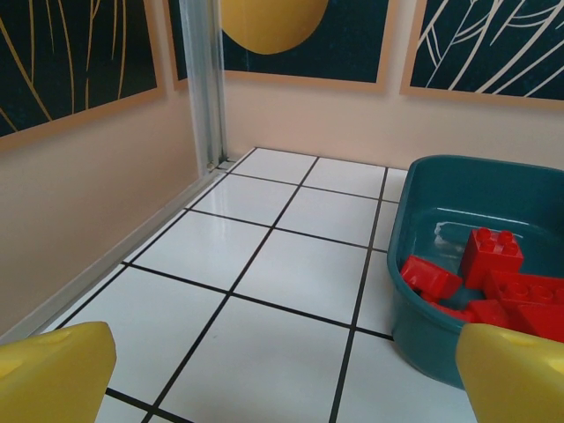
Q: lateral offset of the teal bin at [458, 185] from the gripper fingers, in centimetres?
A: right by 18.5
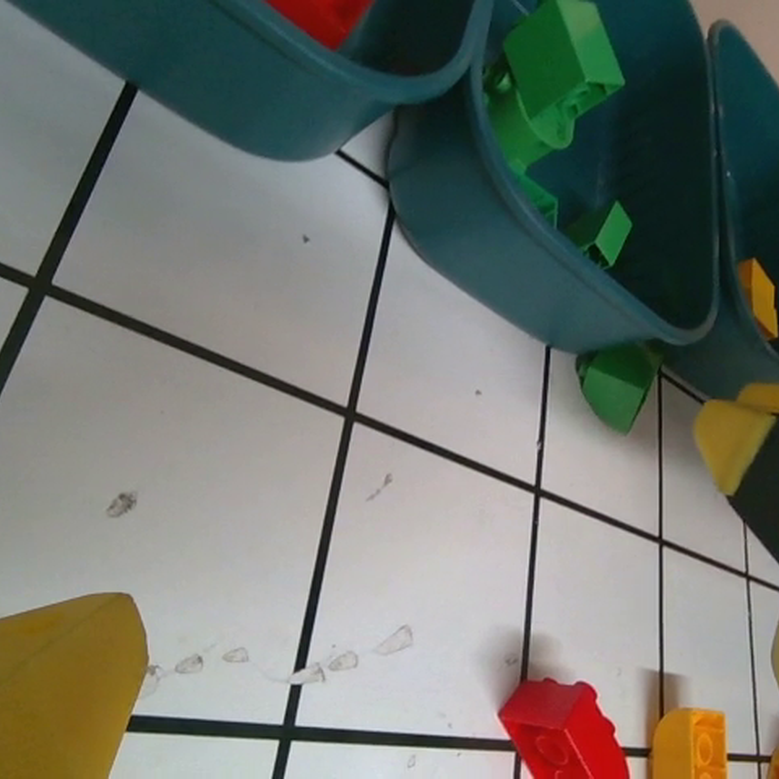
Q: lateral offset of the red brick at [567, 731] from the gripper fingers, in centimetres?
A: right by 3.8
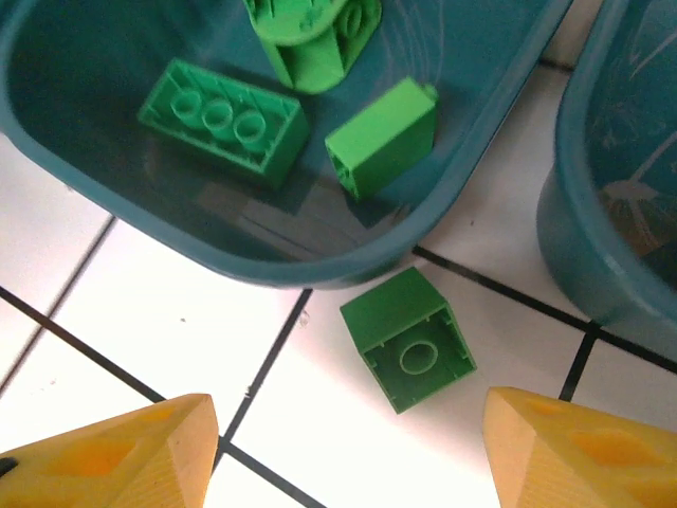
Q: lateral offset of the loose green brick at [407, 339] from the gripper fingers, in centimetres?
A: right by 2.0
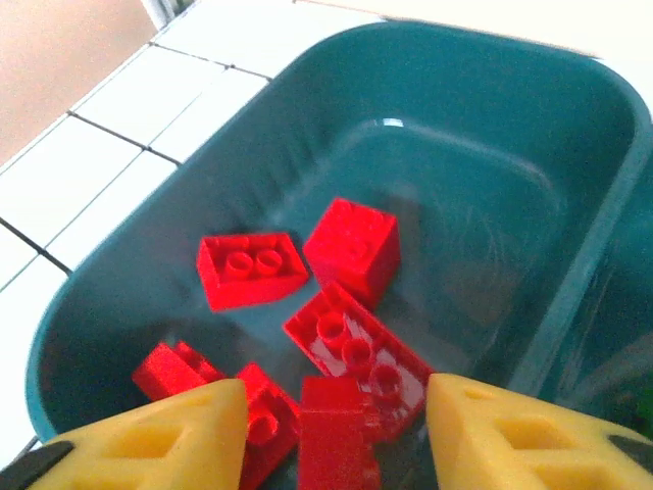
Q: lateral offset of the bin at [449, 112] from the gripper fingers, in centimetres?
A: right by 6.7
